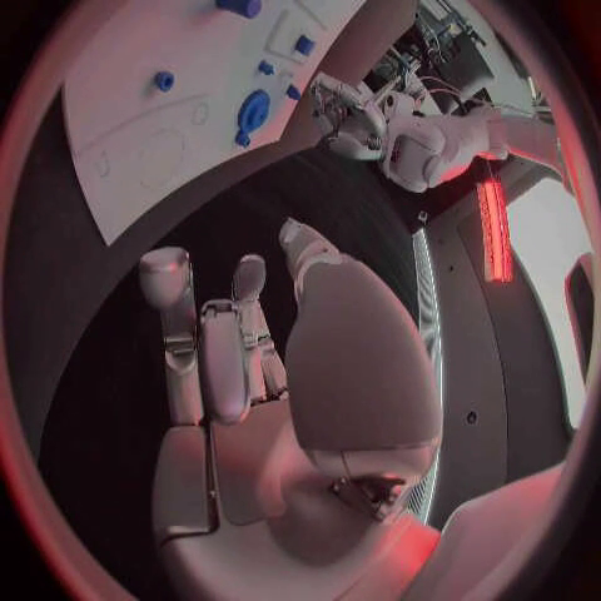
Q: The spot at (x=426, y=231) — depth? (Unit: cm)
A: 211.5 cm
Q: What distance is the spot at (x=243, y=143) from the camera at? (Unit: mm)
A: 227 mm
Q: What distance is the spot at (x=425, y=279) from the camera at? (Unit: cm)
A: 173.1 cm
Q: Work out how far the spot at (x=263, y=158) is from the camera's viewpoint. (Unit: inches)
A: 15.0 in
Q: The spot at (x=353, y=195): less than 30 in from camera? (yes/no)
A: No
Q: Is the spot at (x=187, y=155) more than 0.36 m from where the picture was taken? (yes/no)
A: No
